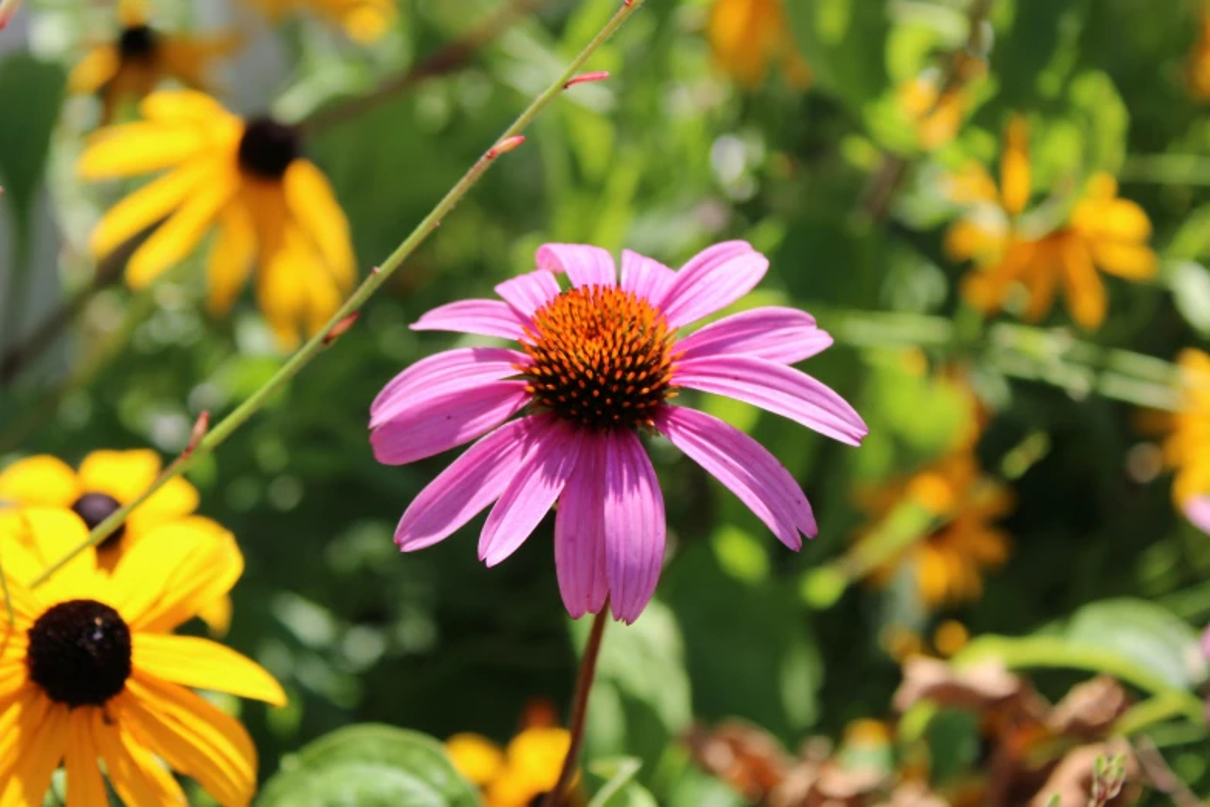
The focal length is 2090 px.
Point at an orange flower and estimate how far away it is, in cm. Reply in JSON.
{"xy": [1045, 251], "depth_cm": 62.0}
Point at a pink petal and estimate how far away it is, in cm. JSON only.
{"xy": [774, 393], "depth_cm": 35.1}
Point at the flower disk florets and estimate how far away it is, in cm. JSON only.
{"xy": [600, 357], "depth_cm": 36.4}
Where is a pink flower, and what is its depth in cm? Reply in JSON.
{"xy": [601, 413], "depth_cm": 36.4}
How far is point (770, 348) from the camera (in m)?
0.361
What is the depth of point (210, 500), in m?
0.553
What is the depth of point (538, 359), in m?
0.370
